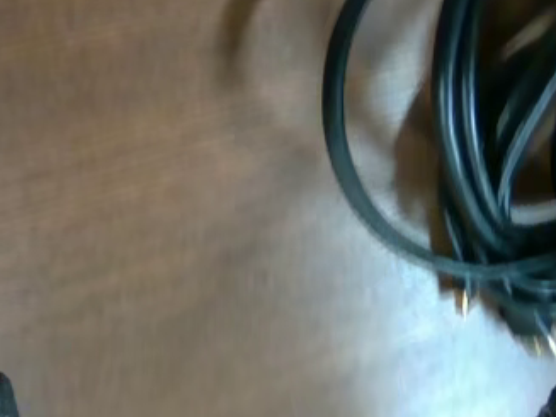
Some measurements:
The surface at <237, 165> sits 0.165 meters from the camera.
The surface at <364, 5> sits 0.153 meters from the camera.
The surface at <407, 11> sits 0.162 meters from the camera.
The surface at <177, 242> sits 0.169 meters from the camera.
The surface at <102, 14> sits 0.137 meters from the camera.
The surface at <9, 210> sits 0.150 meters from the camera.
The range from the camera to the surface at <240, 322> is 0.189 meters.
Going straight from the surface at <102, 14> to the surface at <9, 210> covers 0.058 meters.
